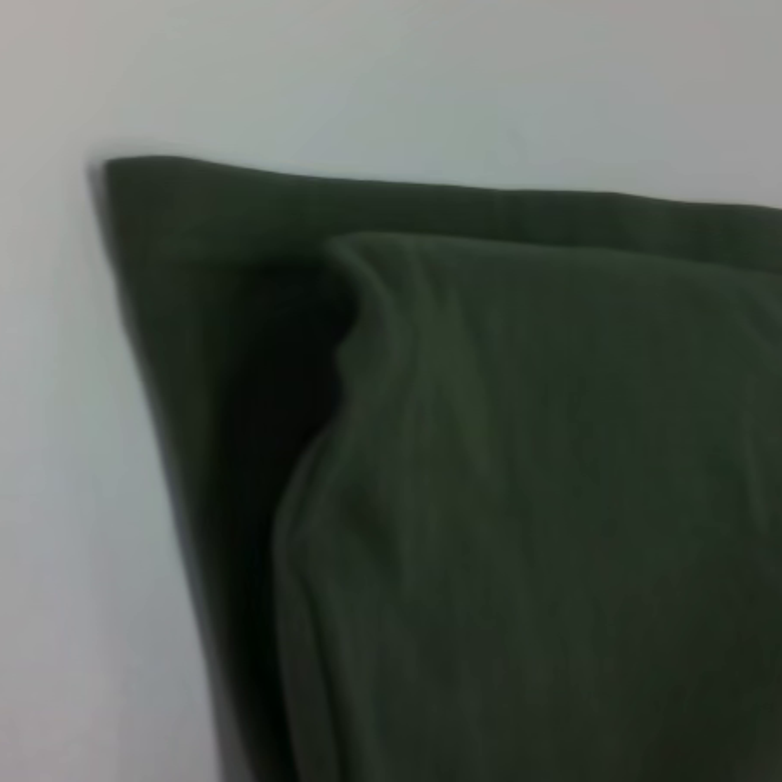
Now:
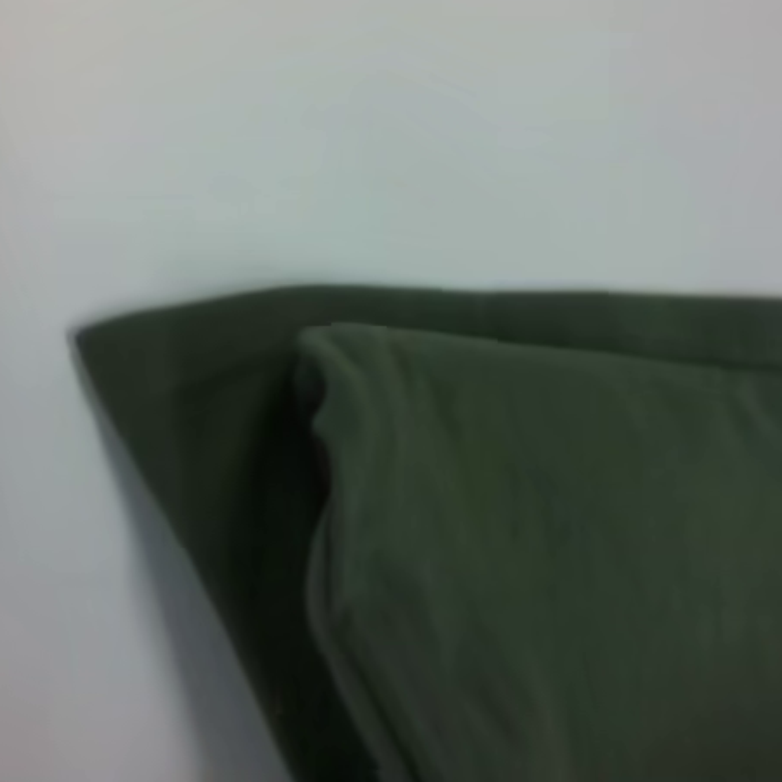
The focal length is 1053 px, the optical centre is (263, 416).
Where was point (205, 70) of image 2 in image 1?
out of view
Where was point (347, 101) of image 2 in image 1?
out of view
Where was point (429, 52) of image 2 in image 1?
out of view
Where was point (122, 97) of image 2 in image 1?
out of view
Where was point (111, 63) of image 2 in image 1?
out of view
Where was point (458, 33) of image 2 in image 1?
out of view
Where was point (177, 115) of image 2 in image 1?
out of view
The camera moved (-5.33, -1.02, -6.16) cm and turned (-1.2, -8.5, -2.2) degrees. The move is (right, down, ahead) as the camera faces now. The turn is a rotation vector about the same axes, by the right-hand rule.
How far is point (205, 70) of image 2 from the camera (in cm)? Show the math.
Same point in image 1: out of view, so can't triangulate
Depth ≈ 24.6 cm
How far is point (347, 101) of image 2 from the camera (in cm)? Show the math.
Same point in image 1: out of view, so can't triangulate
Depth ≈ 25.9 cm
